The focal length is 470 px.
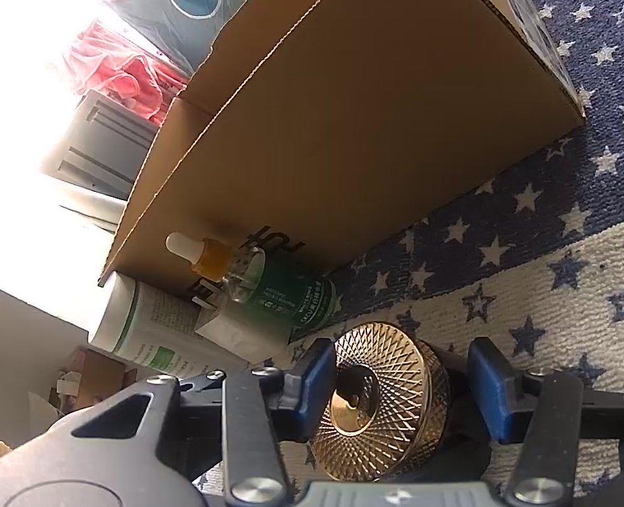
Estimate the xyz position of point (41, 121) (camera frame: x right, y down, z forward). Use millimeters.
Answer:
(-1318, -598, 1965)

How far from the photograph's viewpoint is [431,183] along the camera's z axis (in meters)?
0.22

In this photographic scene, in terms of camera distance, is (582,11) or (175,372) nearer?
(582,11)

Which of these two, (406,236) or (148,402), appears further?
(406,236)

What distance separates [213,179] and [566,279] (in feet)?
0.54

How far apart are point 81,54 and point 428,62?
2281mm

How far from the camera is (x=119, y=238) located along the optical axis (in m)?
0.36

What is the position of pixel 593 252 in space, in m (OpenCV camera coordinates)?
(0.100, 0.000, 0.151)

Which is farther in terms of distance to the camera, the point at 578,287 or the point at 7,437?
the point at 7,437

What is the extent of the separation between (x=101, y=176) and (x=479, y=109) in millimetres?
1425

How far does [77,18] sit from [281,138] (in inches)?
91.13

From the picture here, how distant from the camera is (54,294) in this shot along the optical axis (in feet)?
3.55

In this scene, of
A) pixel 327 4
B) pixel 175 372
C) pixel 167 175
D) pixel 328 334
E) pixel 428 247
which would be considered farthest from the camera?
pixel 167 175

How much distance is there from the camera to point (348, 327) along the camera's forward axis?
0.854 feet

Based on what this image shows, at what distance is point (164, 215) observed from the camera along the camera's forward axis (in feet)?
0.85

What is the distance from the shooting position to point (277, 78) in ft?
0.58

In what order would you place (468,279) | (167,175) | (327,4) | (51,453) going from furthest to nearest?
(167,175) > (468,279) > (327,4) > (51,453)

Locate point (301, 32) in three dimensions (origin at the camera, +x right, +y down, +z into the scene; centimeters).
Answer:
(-0.6, -7.8, 15.9)

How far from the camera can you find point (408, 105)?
0.600ft

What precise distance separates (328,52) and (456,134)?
67 millimetres

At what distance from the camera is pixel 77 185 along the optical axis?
1330 millimetres

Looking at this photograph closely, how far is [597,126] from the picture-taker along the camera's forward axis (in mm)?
174

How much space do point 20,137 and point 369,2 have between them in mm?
2233
